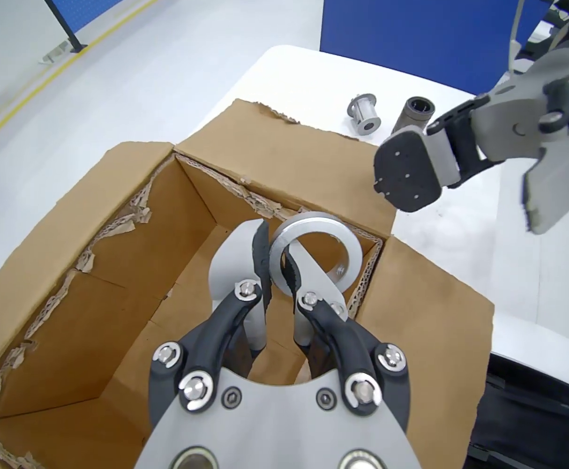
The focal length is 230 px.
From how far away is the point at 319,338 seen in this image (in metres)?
0.078

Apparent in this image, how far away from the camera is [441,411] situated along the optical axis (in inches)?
5.53

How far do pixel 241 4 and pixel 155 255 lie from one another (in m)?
3.129

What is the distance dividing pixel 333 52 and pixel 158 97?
1364mm

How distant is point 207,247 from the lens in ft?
1.162

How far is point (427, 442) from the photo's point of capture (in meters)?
0.131

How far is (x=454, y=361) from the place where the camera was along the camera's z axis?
0.156 meters

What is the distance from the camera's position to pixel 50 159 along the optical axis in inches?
53.32

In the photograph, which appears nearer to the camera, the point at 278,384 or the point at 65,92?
the point at 278,384

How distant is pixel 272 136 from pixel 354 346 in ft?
0.784

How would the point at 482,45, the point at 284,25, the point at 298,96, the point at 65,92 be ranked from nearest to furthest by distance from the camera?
the point at 298,96
the point at 482,45
the point at 65,92
the point at 284,25

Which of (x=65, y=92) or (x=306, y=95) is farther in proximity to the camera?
(x=65, y=92)

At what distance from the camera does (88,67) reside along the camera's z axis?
6.025 feet

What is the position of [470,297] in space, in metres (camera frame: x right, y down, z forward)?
(0.155, 0.052, 0.182)

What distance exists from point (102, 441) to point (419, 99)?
663 mm

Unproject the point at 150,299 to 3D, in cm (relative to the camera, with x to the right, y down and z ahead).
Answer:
(-18.3, 8.9, 29.3)

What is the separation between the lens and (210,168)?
0.230 m

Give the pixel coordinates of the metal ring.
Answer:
(313, 222)
